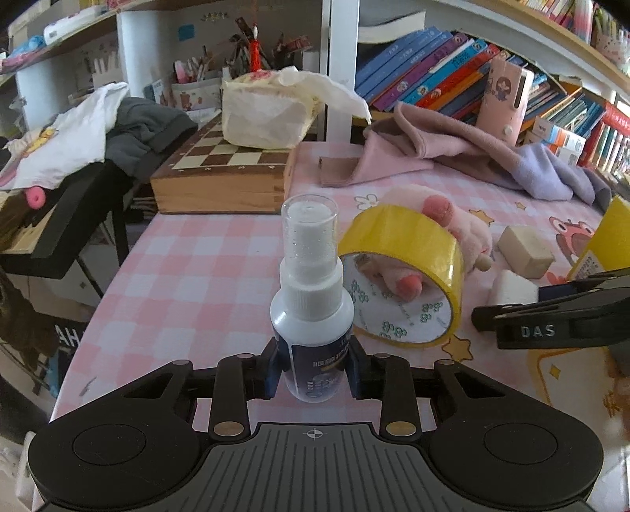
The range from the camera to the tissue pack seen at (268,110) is 260 mm.
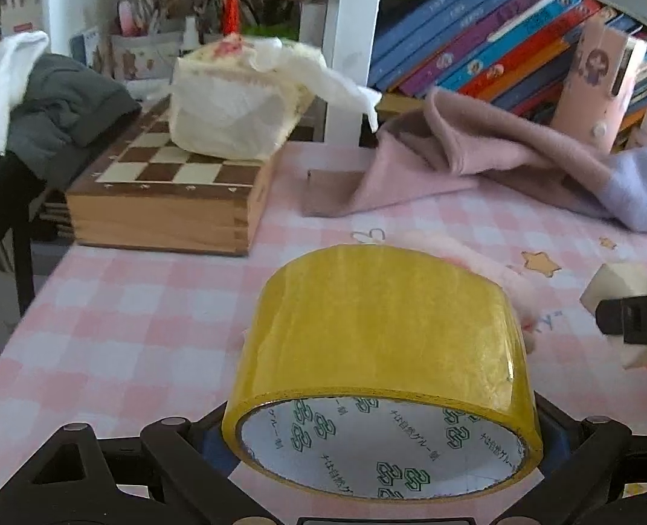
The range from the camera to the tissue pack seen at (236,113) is 306 mm.
